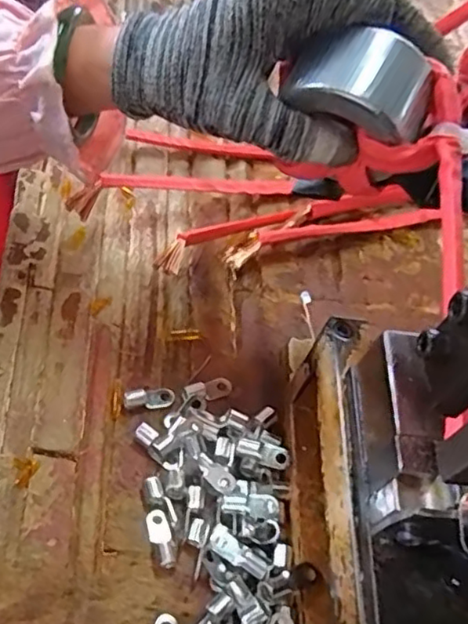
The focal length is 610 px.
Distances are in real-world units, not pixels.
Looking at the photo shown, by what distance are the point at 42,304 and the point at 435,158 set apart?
0.242 m

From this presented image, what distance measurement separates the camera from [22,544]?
0.986 ft

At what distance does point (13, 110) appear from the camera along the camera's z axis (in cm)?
31.6

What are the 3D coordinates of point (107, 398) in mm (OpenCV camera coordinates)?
(-78, 53, 362)

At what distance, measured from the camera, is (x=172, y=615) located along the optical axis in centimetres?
30.0

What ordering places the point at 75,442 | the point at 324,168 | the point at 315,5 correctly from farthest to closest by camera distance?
the point at 75,442 > the point at 324,168 > the point at 315,5

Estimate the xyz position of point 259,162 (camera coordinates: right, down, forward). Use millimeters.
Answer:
(16, -118, 513)

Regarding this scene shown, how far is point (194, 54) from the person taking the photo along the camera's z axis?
277 millimetres

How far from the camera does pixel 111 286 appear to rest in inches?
16.40

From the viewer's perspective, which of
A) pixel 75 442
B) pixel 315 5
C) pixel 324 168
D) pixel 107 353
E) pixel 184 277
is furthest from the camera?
pixel 184 277

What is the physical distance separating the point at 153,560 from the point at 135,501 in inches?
1.33

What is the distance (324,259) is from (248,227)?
6.4cm

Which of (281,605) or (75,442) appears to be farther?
(75,442)

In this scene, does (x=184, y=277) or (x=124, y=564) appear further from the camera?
(x=184, y=277)

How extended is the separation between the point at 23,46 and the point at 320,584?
12.27 inches

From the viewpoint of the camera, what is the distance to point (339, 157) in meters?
0.290

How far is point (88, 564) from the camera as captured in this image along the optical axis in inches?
11.99

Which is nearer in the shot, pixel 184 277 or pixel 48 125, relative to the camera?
pixel 48 125

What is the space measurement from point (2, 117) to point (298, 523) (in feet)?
0.878

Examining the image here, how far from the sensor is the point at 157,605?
0.301 metres

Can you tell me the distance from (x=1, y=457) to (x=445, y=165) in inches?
10.29

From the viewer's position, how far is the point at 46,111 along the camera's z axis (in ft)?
1.013

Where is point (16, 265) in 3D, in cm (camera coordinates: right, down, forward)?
(-14.8, -3.2, 40.0)
